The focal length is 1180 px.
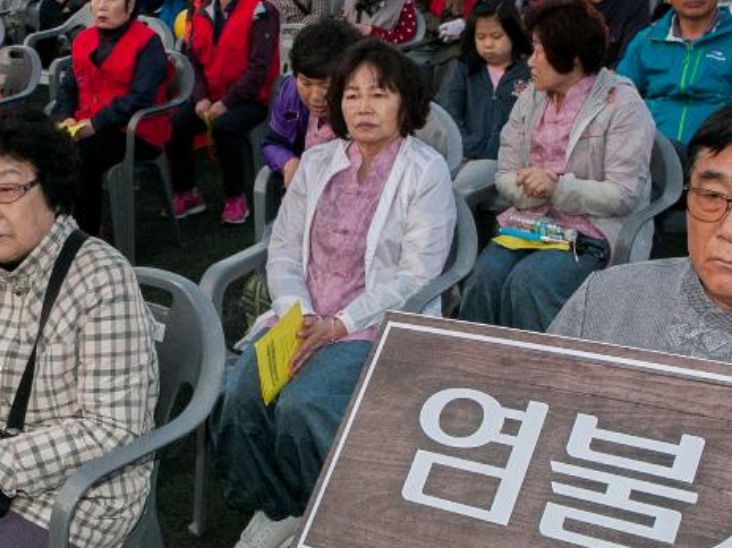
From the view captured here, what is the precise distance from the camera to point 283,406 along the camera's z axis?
3.24 m

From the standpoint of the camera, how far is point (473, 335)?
6.33ft

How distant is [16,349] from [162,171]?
147 inches

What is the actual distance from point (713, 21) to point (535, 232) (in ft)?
4.67

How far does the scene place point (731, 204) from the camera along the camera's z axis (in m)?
2.03

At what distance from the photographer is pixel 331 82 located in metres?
3.64

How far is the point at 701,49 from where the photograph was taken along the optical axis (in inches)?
189

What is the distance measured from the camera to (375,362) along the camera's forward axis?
6.43ft

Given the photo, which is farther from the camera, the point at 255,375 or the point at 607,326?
the point at 255,375

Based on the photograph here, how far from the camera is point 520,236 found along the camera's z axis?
13.2 ft

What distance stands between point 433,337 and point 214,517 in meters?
2.03

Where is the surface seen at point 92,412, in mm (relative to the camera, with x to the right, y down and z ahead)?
(-586, 297, 2493)

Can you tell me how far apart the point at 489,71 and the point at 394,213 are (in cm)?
158

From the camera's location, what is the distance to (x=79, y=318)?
2519 millimetres

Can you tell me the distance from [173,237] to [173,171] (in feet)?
1.33

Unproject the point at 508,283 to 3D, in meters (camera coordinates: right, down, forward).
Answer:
(0.45, 0.03, 3.94)

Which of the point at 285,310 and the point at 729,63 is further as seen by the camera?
the point at 729,63

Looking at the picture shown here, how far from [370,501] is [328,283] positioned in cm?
177

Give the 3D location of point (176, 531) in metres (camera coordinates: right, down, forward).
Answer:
(-0.60, 0.80, 3.70)

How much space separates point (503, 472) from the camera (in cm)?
180

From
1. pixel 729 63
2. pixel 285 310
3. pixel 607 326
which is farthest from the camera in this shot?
pixel 729 63

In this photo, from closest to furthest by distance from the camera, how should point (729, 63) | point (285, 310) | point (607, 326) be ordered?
point (607, 326) → point (285, 310) → point (729, 63)
